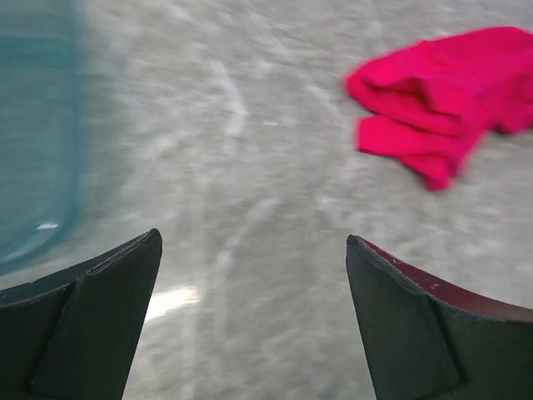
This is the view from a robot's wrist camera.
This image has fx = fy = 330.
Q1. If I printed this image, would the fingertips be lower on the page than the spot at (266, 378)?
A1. No.

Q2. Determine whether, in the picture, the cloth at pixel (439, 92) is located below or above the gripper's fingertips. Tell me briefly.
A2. The cloth at pixel (439, 92) appears above the gripper's fingertips in the picture.

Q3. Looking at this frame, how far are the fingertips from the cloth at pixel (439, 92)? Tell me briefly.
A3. About 374 mm straight-line.

